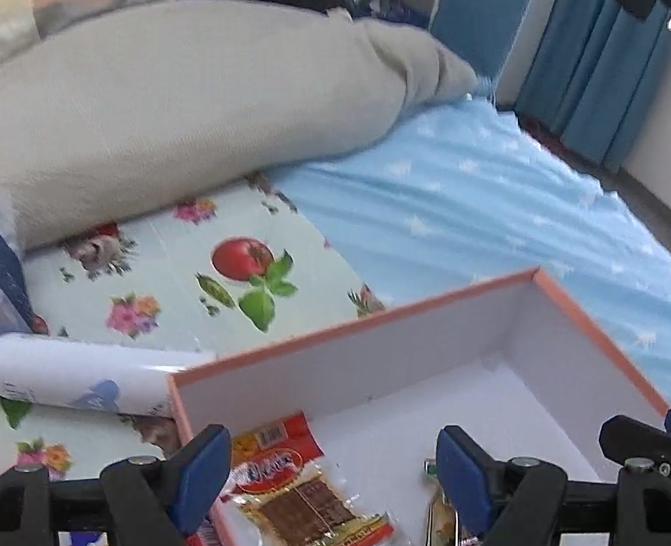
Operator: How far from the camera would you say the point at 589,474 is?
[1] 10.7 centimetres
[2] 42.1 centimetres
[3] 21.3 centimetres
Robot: [2] 42.1 centimetres
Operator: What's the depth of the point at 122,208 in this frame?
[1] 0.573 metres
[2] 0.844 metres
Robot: [1] 0.573 metres
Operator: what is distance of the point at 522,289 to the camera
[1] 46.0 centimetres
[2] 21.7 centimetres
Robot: [1] 46.0 centimetres
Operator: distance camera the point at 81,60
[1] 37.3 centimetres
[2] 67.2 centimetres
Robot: [2] 67.2 centimetres
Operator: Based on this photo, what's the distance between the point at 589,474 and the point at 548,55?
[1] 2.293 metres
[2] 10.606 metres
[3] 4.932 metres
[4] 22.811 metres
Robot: [1] 2.293 metres
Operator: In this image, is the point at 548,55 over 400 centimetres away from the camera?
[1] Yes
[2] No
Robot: [2] No
